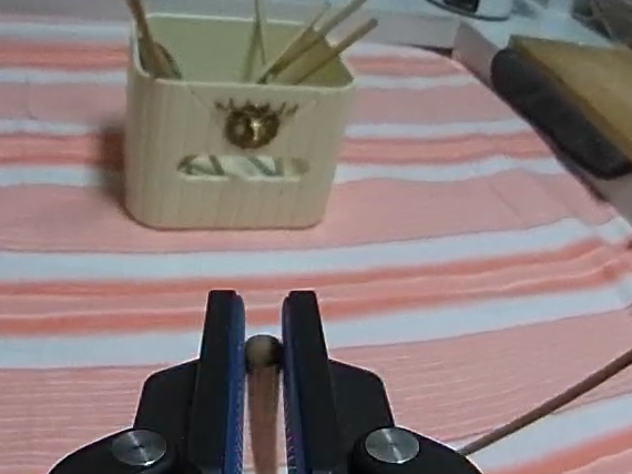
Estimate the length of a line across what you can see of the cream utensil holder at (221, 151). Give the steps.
Actual span ≈ 15.9 cm
Edge pixels: (125, 119), (343, 131)
Apparent span = √((343 − 125)² + (131 − 119)²) = 218 px
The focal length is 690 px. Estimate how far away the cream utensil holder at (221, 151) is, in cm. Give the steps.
Depth = focal length × actual span ÷ apparent span = 690 × 15.9 ÷ 218 = 50.3 cm
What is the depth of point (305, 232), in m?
0.538
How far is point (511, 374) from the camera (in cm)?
42.4
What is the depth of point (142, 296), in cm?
44.5
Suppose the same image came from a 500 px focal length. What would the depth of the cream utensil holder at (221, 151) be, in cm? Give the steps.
Depth = focal length × actual span ÷ apparent span = 500 × 15.9 ÷ 218 = 36.5 cm
